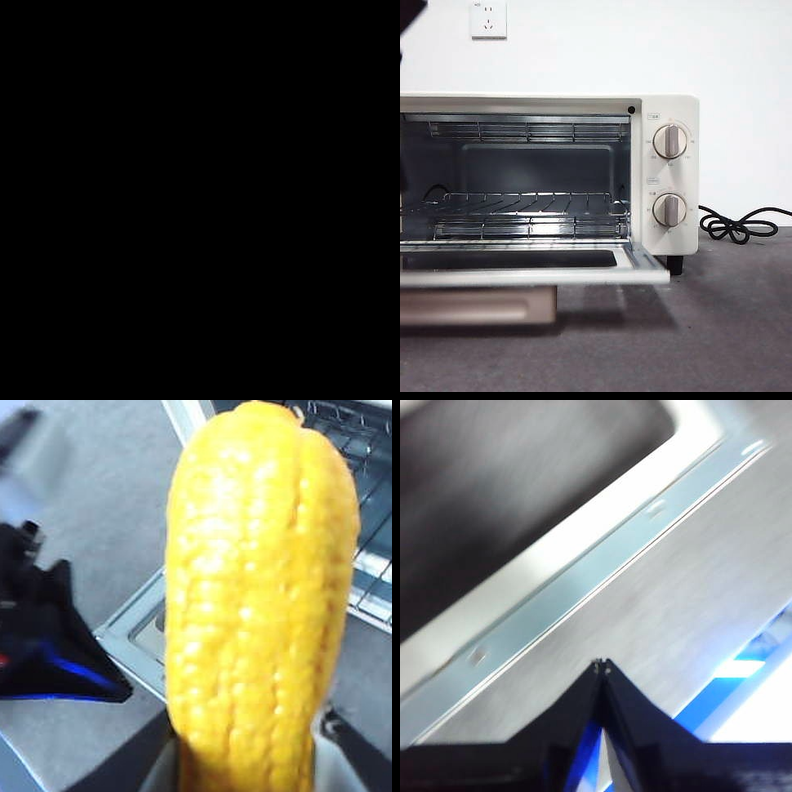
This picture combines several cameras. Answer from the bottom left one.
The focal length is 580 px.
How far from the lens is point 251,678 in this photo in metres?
0.11

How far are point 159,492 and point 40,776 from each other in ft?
1.01

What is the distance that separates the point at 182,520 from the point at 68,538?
1.737 ft

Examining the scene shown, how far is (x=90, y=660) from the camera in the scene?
0.35m

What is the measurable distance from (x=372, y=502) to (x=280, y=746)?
0.40m

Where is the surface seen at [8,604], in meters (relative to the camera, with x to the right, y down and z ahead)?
(-0.099, 0.005, 0.319)

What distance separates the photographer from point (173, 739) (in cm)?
11.3

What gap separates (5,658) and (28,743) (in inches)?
7.11

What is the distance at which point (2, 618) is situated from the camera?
1.042 ft

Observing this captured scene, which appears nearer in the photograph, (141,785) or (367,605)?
(141,785)

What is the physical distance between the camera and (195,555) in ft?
0.36

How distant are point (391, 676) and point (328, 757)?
0.32m

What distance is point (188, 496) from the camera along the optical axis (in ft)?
0.36

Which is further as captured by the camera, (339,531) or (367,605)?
(367,605)

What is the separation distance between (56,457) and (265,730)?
0.23 m

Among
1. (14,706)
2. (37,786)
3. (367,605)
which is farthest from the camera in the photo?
(14,706)

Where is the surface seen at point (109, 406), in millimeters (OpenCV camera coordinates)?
(-110, -242, 763)

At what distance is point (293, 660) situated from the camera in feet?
0.36

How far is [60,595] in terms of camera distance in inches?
13.92

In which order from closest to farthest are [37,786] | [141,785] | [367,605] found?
[141,785]
[367,605]
[37,786]

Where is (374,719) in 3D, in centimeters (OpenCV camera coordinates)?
(12.4, 8.6, 39.0)

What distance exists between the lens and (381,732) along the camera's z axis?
38.2 centimetres

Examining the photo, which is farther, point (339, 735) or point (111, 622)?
point (111, 622)
